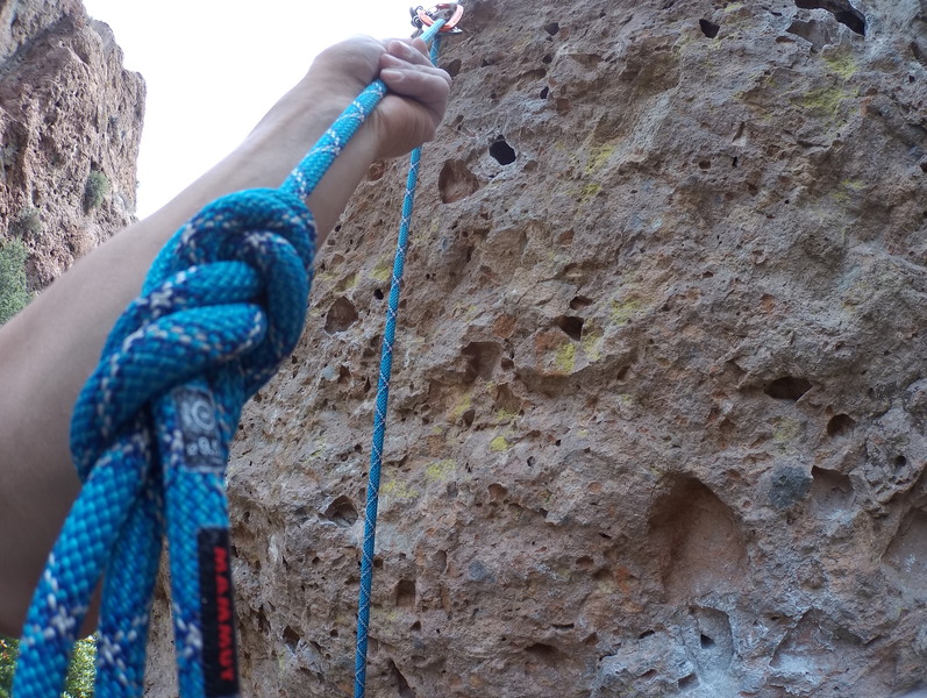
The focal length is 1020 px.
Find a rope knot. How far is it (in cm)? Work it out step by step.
Location: (204, 313)
Edges: (73, 453), (306, 208)
Apparent span = √((306 - 73)² + (453 - 208)²) = 338 px
True span ≈ 7.5 cm
Distance from the camera = focal length · true span / apparent span = 1020 · 7.5 / 338 = 22.6 cm
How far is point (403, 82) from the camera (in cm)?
33.0
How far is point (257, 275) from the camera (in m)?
0.23
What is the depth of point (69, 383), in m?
0.25
